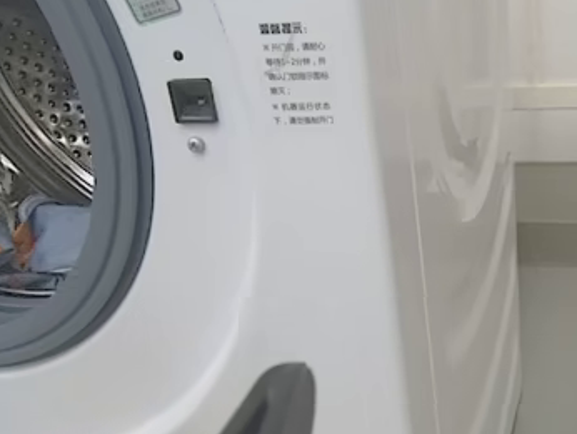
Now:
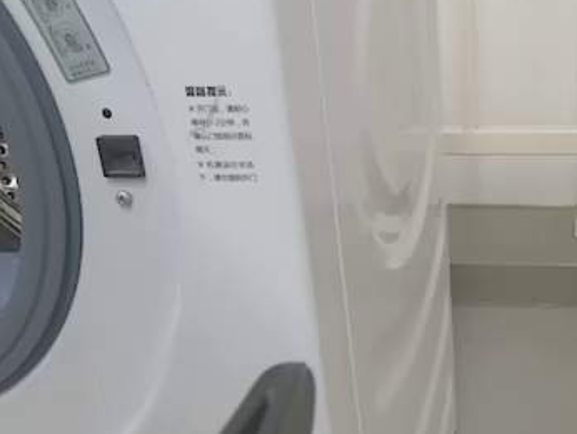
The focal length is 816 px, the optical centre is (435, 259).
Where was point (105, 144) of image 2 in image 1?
[177, 88]
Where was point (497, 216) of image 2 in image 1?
[562, 173]
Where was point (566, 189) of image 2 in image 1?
out of view
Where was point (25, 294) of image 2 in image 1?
[97, 246]
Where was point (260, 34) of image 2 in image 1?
out of view
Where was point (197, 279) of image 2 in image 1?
[271, 228]
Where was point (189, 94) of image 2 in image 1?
[263, 32]
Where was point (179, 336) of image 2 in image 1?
[253, 287]
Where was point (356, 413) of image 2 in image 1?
[431, 367]
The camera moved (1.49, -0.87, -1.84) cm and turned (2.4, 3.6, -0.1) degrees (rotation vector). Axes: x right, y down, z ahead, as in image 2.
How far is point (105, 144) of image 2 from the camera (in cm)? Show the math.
Match in image 1: (177, 88)
Lens distortion: small
Without the rotation = (177, 88) rotated by (-2.4, -3.6, 0.1) degrees = (122, 120)
Disparity in y = 120 - 144 = -24 px
Pixels from centre = 120 - 259 = -139 px
Depth = (focal length * move down - pixels from centre * move ahead) / disparity = (816 * (-0.87) - (-139) * (-1.84)) / (-24) = (-709.92 - 255.76) / (-24) = -965.68 / (-24) = 40.2 cm
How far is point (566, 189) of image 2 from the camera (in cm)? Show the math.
Match in image 1: out of view, so can't triangulate
Depth ≈ 122.0 cm
